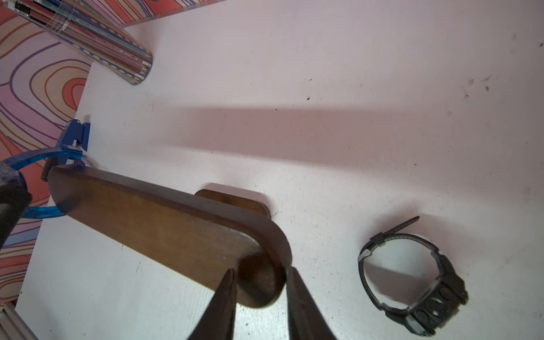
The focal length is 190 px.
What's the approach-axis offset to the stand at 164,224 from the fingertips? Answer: roughly 29 mm
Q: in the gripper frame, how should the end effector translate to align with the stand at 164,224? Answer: left 62 mm, up 7 mm
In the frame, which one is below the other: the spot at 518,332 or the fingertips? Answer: the spot at 518,332
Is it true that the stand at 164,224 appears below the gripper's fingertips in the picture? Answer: no
